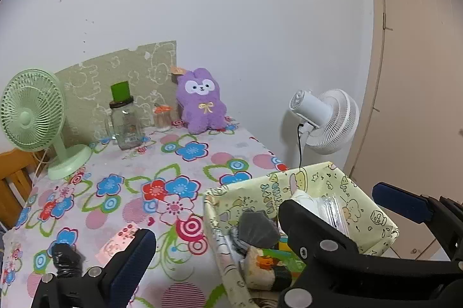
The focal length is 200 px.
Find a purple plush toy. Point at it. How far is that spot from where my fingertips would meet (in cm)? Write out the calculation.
Where the fingertips would meet: pixel (233, 226), depth ≈ 13.1 cm
Purple plush toy: pixel (202, 101), depth ≈ 52.6 cm
Forward = object depth − fingertip depth = 52.6 − 13.1 = 39.5 cm
Right of the fingertips ≈ -9.1 cm
Down from the fingertips ≈ -24.5 cm
Straight-line distance = √(forward² + right² + down²) = √(39.5² + (-9.1)² + (-24.5)²) = 47.4 cm
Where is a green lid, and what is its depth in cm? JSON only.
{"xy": [120, 92], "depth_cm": 41.0}
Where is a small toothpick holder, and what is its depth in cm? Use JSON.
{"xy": [162, 117], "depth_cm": 54.5}
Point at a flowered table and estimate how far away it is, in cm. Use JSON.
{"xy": [181, 173], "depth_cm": 40.5}
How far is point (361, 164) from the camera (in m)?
1.082
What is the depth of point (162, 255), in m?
0.253
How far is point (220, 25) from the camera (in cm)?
51.0
